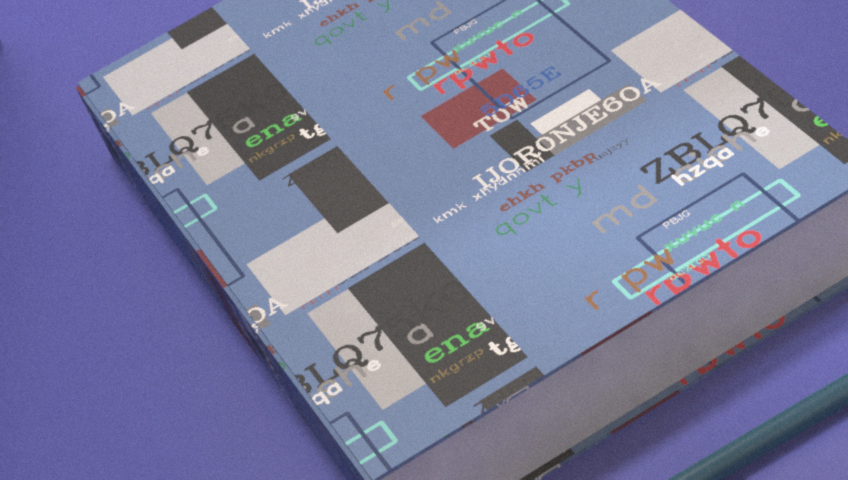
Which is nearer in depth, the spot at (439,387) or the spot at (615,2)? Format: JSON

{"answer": "spot at (439,387)"}

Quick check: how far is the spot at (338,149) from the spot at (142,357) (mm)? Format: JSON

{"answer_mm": 64}

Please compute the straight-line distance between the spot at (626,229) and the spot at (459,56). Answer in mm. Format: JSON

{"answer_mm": 79}

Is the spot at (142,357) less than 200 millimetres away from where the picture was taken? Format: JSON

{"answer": false}

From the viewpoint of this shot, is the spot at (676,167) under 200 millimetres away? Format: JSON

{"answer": false}

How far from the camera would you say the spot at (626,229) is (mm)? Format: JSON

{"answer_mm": 446}

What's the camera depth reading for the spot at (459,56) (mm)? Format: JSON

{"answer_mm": 506}

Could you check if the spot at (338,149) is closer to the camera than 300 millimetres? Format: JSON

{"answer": false}

